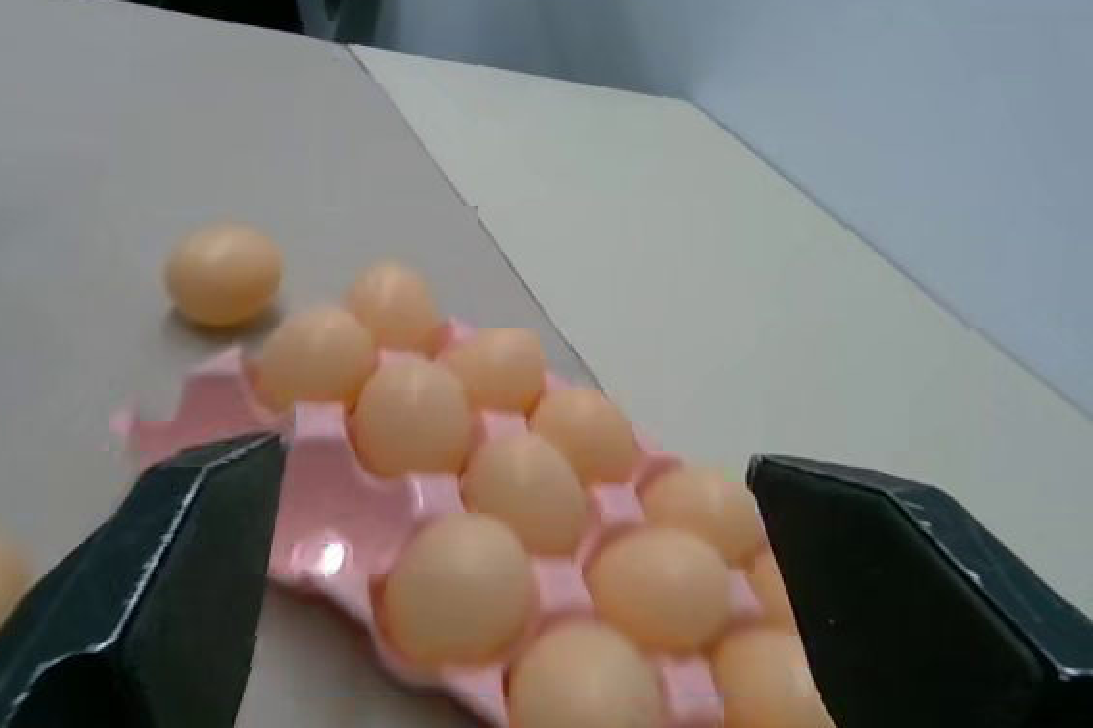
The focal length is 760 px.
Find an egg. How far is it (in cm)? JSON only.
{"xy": [223, 271], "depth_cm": 28.6}
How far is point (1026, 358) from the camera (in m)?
0.537
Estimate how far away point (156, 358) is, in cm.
29.2
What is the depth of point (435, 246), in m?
0.414
